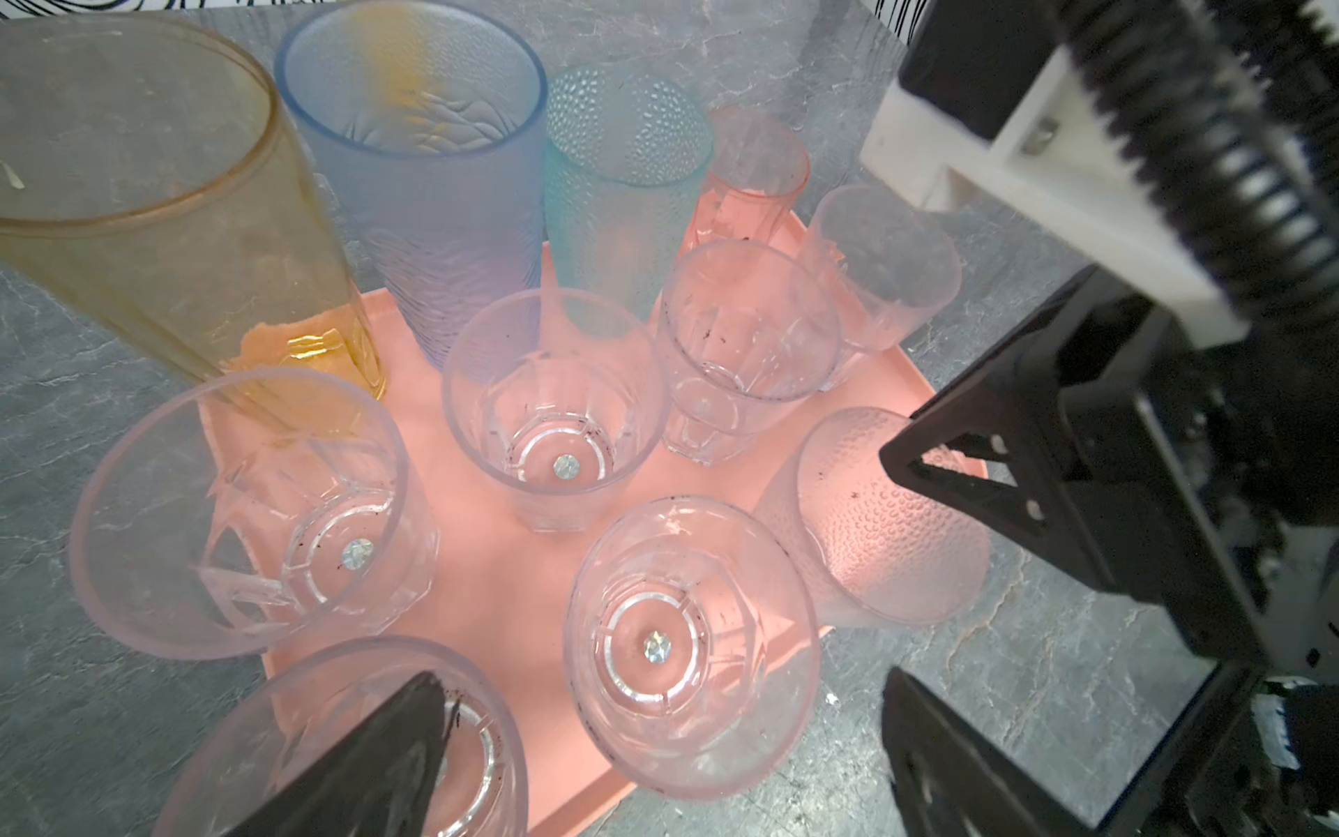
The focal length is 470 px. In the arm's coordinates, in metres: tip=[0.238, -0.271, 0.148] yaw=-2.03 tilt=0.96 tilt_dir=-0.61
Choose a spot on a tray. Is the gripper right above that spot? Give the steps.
Tray: pixel (495, 608)
Where the gripper would land: (597, 690)
Gap right in the picture ~ -0.050 m
Gap up in the picture ~ 0.032 m
Picture right, in the arm's axes = (cos(yaw), sin(yaw)) = (cos(-2.03), sin(-2.03)) = (-0.443, -0.896)
Picture up, in the arm's axes = (-sin(yaw), cos(yaw)) = (0.896, -0.443)
Move = gap right * picture right + gap up * picture up = -0.050 * (-0.443, -0.896) + 0.032 * (0.896, -0.443) = (0.051, 0.031) m
Goal = tip + move = (0.238, -0.271) + (0.051, 0.031) = (0.289, -0.240) m
Length of the move = sqrt(0.051**2 + 0.031**2) = 0.060 m
Lined up (within 0.02 m)? 0.060 >= 0.02, so no
